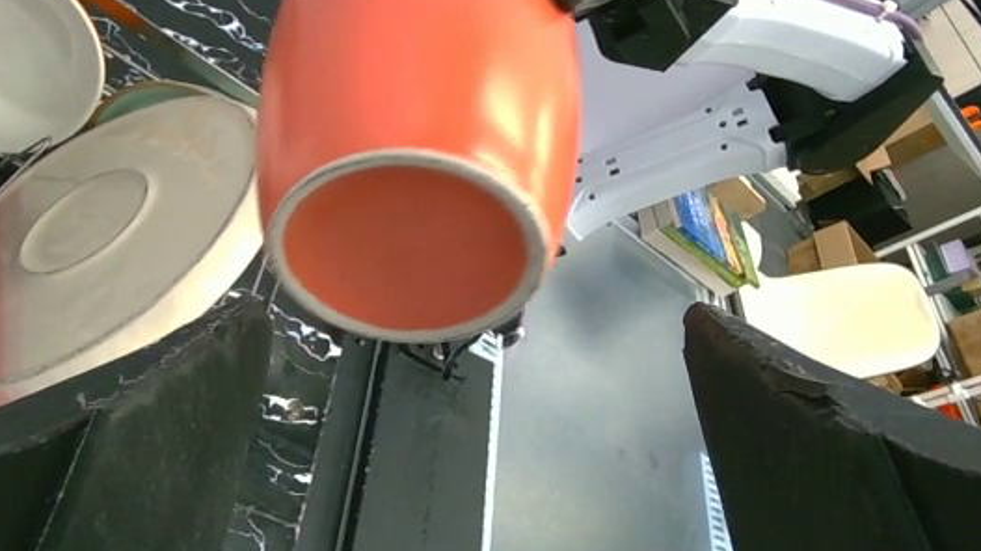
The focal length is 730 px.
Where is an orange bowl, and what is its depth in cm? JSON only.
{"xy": [421, 101], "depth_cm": 13.4}
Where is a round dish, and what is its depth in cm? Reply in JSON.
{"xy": [12, 43], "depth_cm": 41.6}
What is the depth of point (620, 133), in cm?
98.0
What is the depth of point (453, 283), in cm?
15.3
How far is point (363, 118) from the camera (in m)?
0.132
